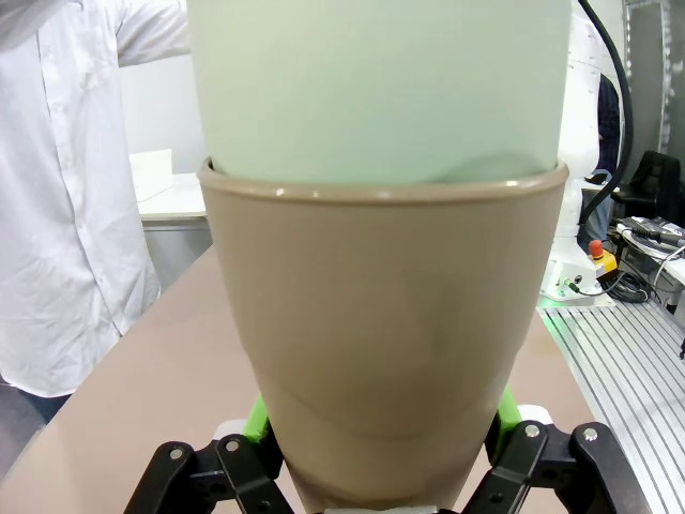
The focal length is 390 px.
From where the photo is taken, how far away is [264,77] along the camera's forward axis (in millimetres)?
52

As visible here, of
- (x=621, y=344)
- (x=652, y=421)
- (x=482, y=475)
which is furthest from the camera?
(x=621, y=344)

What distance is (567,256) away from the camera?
0.81m

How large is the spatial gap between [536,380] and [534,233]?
1.342 ft

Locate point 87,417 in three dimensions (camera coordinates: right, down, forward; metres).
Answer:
(-0.287, 0.172, 0.345)

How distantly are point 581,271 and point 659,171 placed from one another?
2.25 m

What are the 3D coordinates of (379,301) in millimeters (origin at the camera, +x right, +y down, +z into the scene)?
(6, 6, 61)

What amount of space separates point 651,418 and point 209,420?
0.65m

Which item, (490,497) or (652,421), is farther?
(652,421)

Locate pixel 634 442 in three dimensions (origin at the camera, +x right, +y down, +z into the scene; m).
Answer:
(0.436, 0.269, 0.419)

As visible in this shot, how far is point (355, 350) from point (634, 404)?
2.225 ft

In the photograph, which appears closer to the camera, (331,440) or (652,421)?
(331,440)

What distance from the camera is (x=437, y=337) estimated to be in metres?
0.07

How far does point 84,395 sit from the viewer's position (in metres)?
0.38

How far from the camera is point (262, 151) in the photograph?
2.31 inches

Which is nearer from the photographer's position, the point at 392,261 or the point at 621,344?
the point at 392,261

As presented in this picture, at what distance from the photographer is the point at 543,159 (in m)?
0.06

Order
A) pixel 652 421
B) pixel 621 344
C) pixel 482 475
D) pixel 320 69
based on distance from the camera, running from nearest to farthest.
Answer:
pixel 320 69 < pixel 482 475 < pixel 652 421 < pixel 621 344

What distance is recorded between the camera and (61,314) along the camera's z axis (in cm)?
48.7

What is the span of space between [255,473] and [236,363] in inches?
15.24

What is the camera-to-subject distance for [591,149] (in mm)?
636

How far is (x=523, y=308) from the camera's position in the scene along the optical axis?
7.2 centimetres

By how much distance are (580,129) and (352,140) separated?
789 millimetres
